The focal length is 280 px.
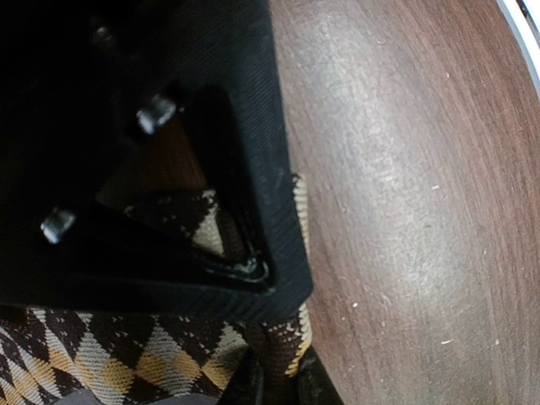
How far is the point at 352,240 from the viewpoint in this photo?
9.1 centimetres

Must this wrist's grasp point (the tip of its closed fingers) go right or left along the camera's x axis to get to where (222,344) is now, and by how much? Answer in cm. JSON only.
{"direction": "left", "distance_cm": 1.9}

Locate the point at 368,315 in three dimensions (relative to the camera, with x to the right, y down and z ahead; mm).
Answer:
(33, 37, 94)

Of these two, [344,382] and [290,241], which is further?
[344,382]

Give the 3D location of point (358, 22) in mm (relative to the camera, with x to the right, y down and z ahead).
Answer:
(28, -66, 82)

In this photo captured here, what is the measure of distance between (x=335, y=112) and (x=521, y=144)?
0.083m

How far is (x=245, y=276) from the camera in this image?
6.9 centimetres

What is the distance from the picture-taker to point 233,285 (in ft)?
0.203

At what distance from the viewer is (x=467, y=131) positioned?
86 millimetres

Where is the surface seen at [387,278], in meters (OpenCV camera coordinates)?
(0.038, 0.023, 0.092)

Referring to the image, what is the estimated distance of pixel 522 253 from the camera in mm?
91

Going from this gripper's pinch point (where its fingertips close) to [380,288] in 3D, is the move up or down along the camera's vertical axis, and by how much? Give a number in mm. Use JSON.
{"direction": "up", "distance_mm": 26}

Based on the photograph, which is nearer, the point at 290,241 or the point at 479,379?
the point at 290,241

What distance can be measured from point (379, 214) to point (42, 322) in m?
0.143

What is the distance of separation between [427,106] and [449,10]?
0.048m

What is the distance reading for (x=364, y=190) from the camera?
3.50 inches

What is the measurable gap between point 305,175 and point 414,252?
4.7cm

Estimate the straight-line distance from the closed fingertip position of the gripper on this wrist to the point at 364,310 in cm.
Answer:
3.5

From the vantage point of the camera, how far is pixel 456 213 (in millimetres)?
90

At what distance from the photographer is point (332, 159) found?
88 mm

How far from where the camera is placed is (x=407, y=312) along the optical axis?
0.094 m

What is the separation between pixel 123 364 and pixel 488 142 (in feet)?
0.522

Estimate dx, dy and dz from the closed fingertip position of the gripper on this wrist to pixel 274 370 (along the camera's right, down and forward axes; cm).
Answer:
(-0.2, -0.4, -1.5)

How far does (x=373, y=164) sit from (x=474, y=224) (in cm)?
4.8
